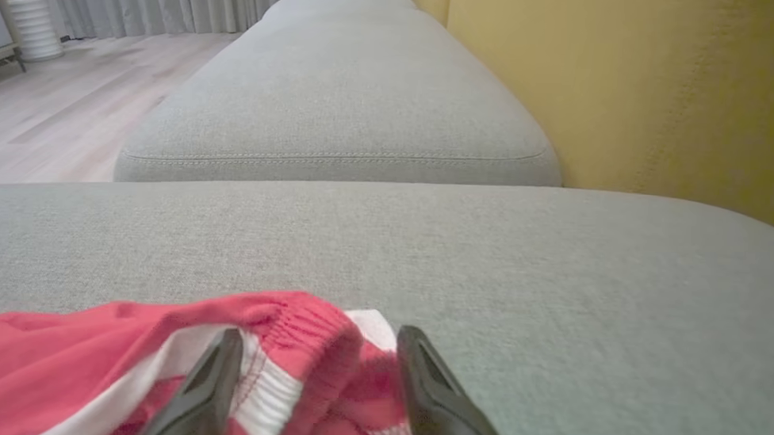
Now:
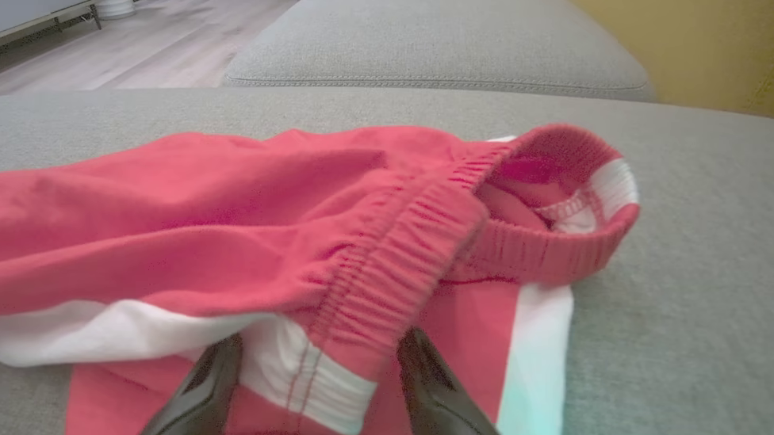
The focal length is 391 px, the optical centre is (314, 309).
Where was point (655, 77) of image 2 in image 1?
[555, 139]
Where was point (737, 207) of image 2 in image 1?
[619, 372]
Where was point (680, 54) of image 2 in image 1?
[577, 118]
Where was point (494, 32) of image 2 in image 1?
[395, 102]
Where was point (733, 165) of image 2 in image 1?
[618, 296]
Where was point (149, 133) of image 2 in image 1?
out of view
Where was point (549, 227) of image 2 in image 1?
out of view
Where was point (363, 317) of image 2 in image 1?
out of view
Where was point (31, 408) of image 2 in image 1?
out of view
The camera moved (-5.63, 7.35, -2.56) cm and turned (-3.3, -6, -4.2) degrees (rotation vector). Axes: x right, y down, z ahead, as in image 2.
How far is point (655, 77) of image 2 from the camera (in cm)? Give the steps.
Match in image 1: (555, 139)
Lens distortion: too large to triangulate
Depth by eye ≈ 48.2 cm
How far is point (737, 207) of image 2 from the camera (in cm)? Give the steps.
Match in image 1: (619, 372)
Lens distortion: too large to triangulate
Depth by eye ≈ 17.1 cm
